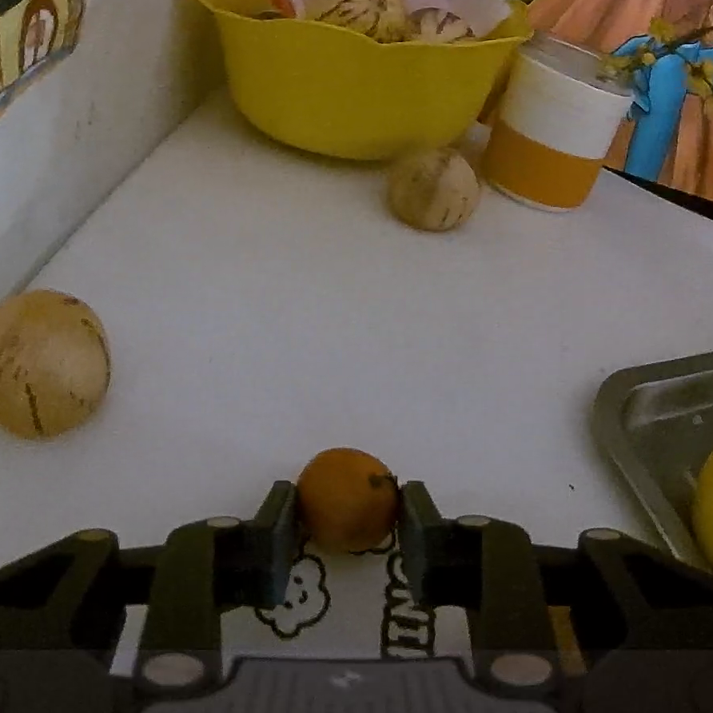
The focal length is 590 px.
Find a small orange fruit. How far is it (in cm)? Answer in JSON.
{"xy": [348, 499], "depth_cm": 14.3}
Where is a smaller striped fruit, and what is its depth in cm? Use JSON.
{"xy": [435, 192], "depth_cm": 29.2}
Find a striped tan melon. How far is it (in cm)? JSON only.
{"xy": [41, 364], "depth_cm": 15.2}
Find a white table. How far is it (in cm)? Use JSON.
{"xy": [343, 312], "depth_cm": 24.7}
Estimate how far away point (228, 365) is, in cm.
21.0
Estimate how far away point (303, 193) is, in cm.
31.3
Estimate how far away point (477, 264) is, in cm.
29.5
